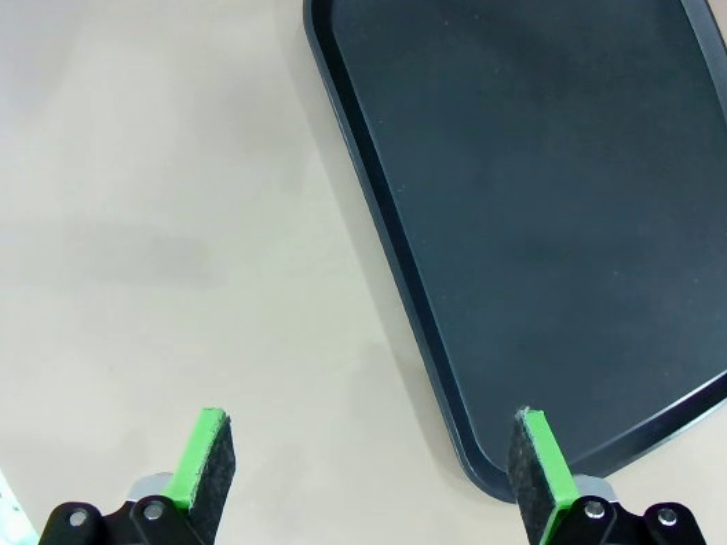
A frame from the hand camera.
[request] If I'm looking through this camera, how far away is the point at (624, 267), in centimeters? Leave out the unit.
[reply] 26.3
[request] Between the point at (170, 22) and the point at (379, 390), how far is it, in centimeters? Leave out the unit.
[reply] 23.3
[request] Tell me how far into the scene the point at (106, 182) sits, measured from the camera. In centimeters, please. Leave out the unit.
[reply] 24.1
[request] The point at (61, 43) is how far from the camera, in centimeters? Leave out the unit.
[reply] 23.1
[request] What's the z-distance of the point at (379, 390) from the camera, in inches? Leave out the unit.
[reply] 10.3
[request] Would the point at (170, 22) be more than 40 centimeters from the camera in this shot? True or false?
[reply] false
